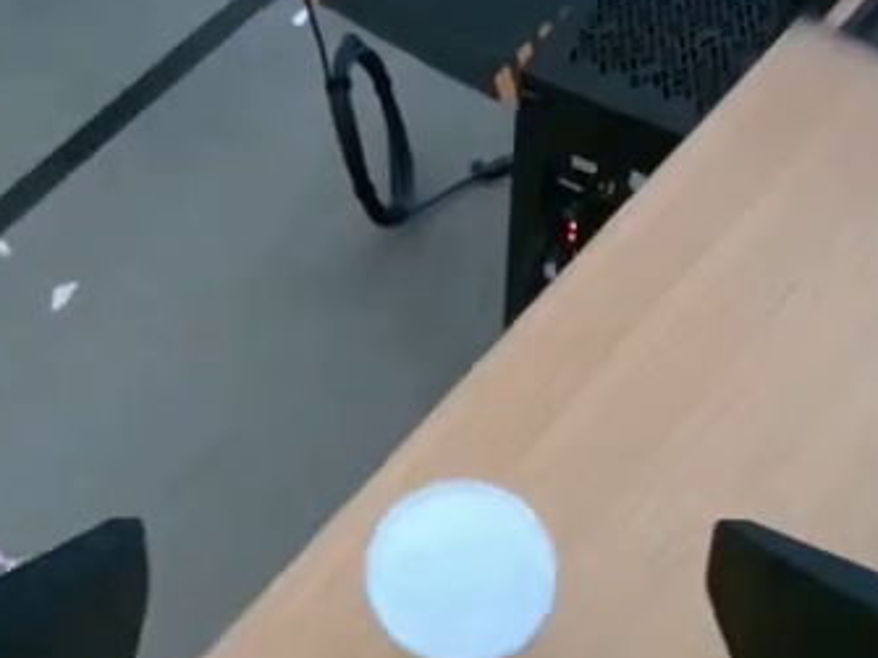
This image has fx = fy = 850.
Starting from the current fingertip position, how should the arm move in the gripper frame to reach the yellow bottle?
0.004 m to the right, 0.004 m down and 0.003 m forward
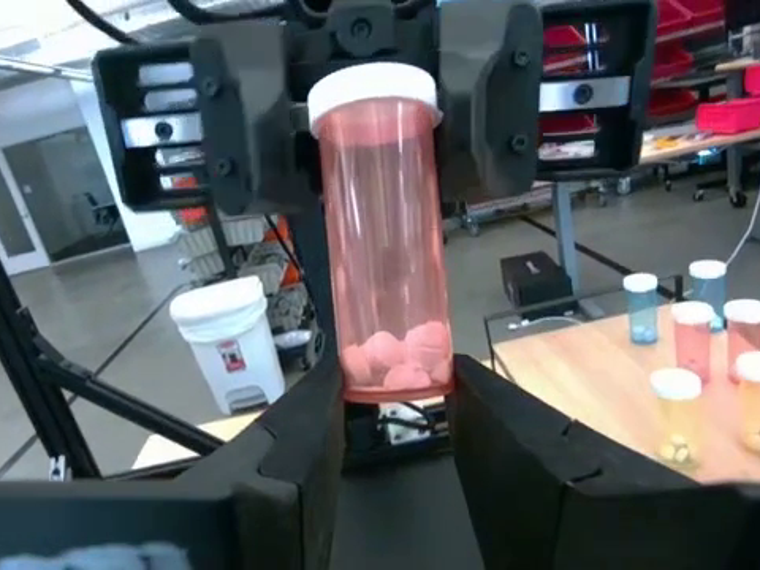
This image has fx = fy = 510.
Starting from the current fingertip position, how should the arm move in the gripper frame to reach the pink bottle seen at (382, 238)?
0.003 m to the left, 0.029 m up and 0.005 m forward
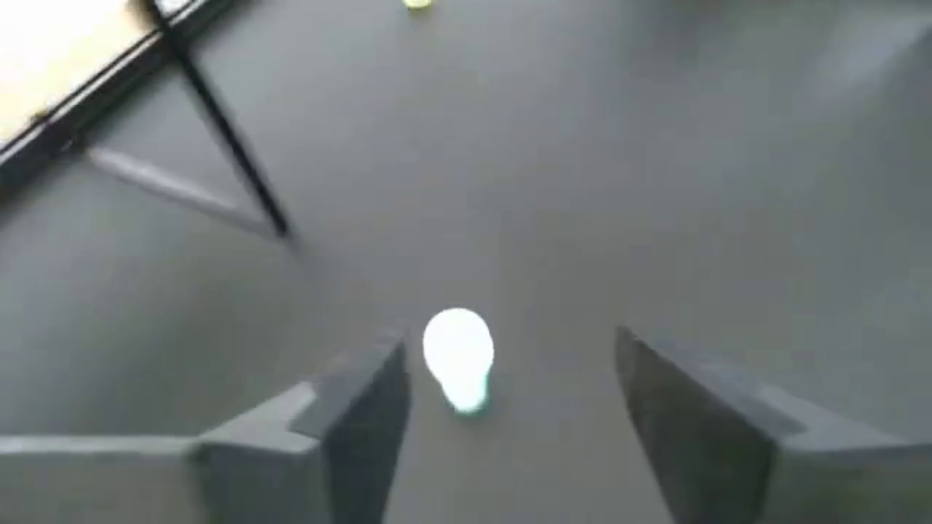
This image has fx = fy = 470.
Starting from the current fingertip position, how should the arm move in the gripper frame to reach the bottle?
0.015 m to the left, 0.043 m down and 0.068 m forward
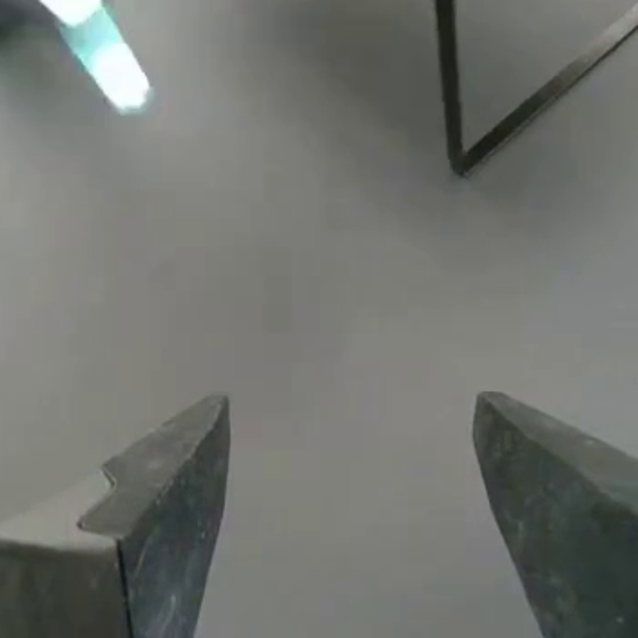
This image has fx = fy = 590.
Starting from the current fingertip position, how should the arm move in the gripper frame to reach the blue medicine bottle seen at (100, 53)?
0.096 m to the left, 0.074 m up and 0.183 m forward
